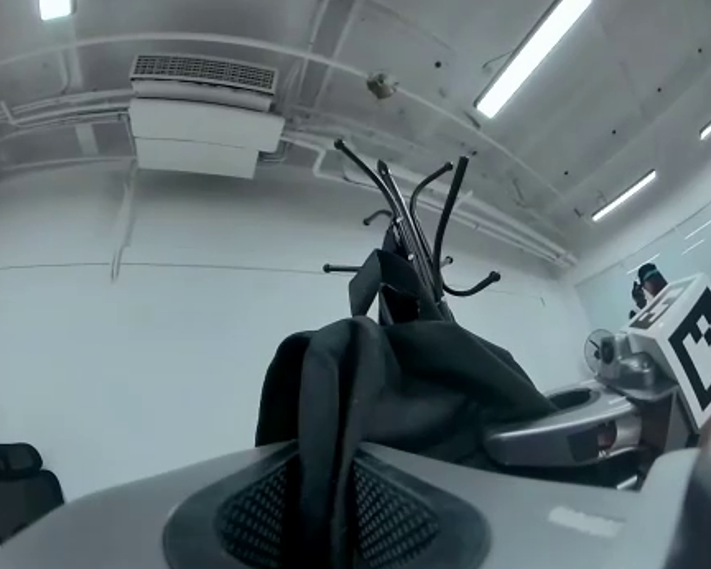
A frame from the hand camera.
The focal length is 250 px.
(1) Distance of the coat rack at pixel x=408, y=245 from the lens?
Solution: Approximately 0.48 metres.
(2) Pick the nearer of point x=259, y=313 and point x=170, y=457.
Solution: Point x=170, y=457 is nearer the lens.
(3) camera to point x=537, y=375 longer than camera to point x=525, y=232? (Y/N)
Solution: N
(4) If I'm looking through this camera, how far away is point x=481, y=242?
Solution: About 3.15 metres from the camera.
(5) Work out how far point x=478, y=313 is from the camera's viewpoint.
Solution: It's roughly 2.38 metres from the lens.
